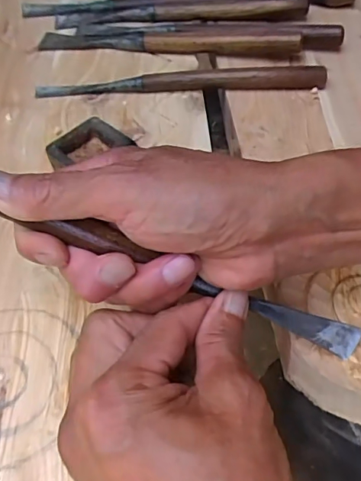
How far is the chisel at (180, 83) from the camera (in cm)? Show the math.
Edge pixels: (36, 87), (327, 77)
Physical size ≈ 25.2 cm
Apparent size = √((327 − 36)² + (87 − 77)²) = 291 px
Focal length ≈ 460 px
Distance = focal length × physical size ÷ apparent size = 460 × 25.2 ÷ 291 = 39.8 cm
